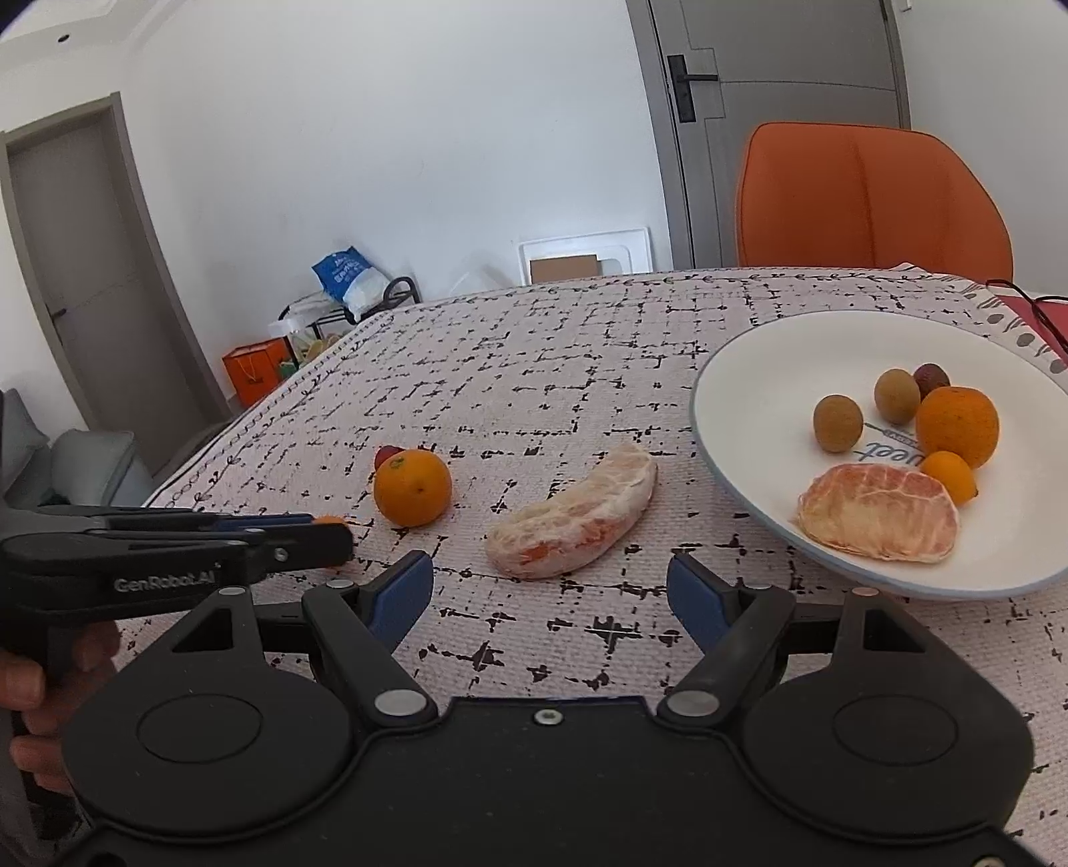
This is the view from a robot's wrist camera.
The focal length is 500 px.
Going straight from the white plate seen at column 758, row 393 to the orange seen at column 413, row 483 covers 7 inches.
